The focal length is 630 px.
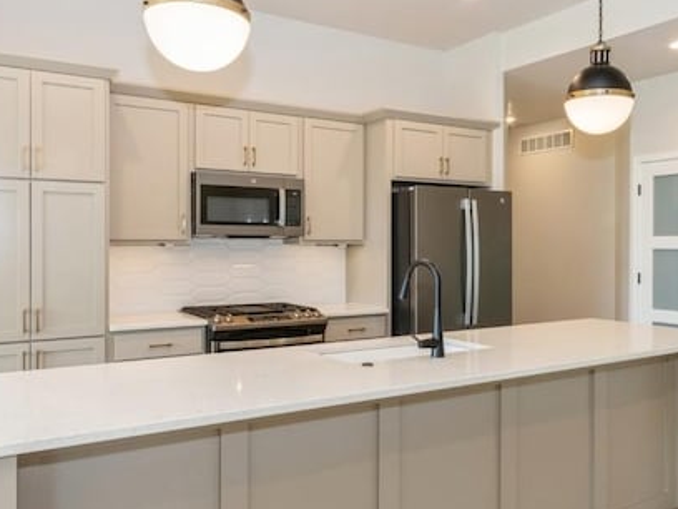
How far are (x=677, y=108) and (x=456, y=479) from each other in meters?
3.86

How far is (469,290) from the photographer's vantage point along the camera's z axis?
179 inches

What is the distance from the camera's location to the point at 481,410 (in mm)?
2526

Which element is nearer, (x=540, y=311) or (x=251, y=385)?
(x=251, y=385)

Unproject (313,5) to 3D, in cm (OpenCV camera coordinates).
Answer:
(-18, -176, 446)

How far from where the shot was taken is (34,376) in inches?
87.1

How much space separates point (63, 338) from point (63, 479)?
1.87m

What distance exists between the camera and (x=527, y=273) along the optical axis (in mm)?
7115

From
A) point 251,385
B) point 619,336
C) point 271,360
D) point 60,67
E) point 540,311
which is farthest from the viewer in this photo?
point 540,311

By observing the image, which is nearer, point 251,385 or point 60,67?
point 251,385

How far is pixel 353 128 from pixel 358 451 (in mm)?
2976

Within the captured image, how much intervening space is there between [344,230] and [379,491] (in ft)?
8.66

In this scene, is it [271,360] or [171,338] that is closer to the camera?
[271,360]

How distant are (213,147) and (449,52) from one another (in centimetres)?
237

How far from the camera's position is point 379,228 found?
4.64 metres

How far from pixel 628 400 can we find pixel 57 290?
301 cm

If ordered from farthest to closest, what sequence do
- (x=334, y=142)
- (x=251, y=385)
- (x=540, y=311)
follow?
(x=540, y=311) > (x=334, y=142) > (x=251, y=385)

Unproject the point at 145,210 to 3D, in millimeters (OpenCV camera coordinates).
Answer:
(-1182, -276, 4037)

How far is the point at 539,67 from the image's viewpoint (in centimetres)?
467

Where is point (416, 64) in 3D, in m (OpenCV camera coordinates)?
(0.67, -1.63, 5.33)

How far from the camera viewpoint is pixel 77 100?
11.9 ft

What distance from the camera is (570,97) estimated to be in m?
2.85

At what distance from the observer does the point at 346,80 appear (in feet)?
16.5
